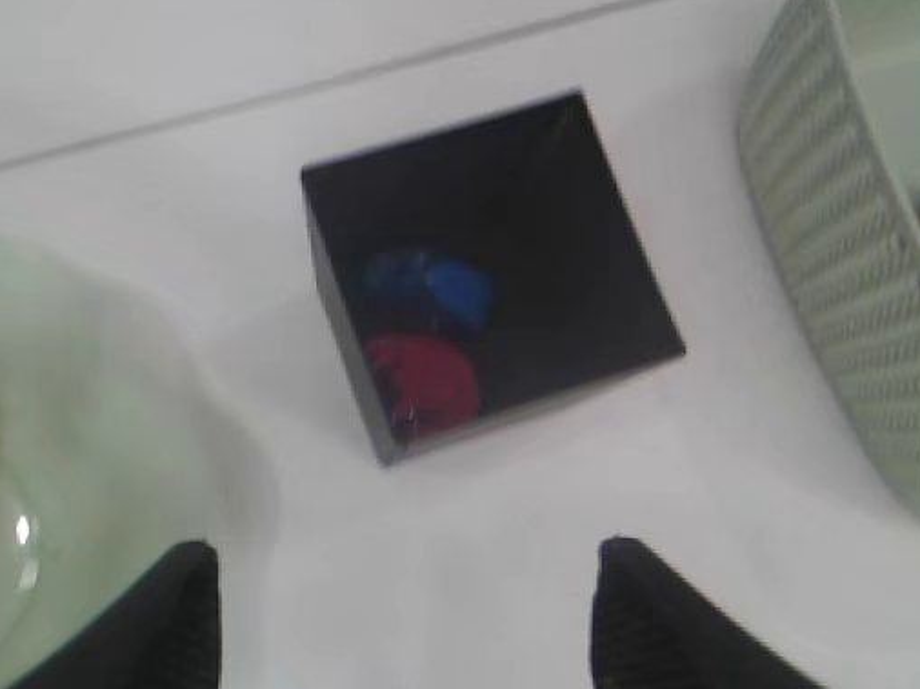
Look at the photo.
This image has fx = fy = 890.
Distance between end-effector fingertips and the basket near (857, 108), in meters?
The Euclidean distance from the gripper fingertips to the basket near (857, 108) is 0.193 meters.
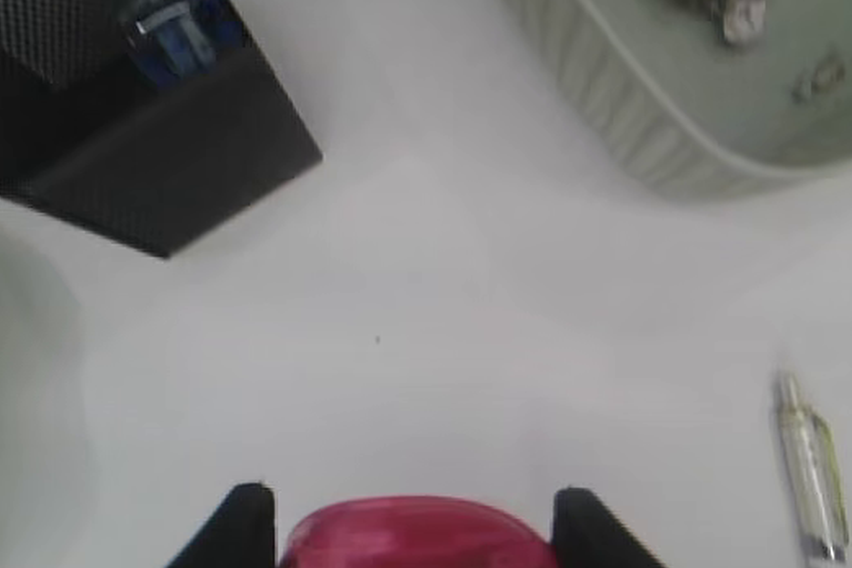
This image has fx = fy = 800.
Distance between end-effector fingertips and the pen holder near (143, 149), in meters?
The Euclidean distance from the gripper fingertips to the pen holder near (143, 149) is 0.133 meters.
